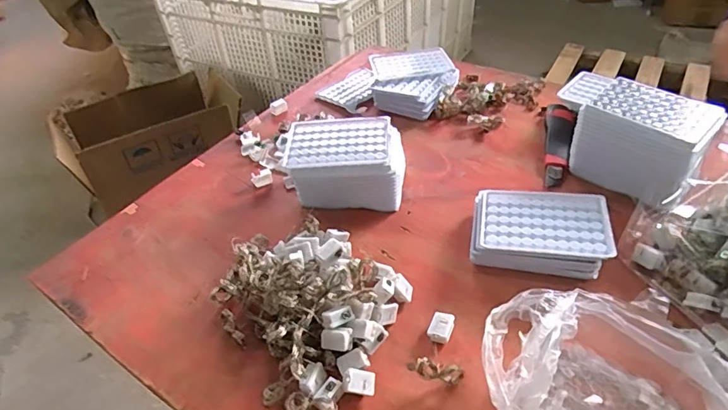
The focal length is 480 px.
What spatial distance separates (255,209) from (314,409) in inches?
11.34

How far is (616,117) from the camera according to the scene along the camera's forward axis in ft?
1.82

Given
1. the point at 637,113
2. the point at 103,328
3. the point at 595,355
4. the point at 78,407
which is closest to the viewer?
the point at 595,355

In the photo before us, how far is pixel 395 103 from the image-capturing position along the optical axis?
750mm

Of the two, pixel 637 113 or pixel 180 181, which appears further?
pixel 180 181

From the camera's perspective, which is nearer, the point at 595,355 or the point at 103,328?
the point at 595,355

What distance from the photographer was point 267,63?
134.8 cm

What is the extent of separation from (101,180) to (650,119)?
45.97 inches

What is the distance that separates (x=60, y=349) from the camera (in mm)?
1074

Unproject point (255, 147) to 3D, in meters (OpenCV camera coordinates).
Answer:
(-0.160, -0.085, 0.707)

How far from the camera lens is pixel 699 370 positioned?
389 millimetres

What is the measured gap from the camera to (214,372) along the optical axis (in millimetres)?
456

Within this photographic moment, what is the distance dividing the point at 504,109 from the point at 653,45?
1.56 metres

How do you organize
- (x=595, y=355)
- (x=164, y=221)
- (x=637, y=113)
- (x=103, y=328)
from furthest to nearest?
(x=164, y=221) → (x=637, y=113) → (x=103, y=328) → (x=595, y=355)

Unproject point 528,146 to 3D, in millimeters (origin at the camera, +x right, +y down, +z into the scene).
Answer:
(231, -82, 675)

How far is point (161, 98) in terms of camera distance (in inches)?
56.45

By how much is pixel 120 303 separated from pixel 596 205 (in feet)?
1.75

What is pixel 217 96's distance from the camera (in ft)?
4.87

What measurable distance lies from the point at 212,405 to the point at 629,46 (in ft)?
6.81

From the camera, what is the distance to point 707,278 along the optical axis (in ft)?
1.55

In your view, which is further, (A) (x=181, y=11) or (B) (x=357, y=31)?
(A) (x=181, y=11)

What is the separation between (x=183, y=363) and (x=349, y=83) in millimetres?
547

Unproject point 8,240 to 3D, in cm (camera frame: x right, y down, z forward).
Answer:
(-103.5, 10.4, 139.5)
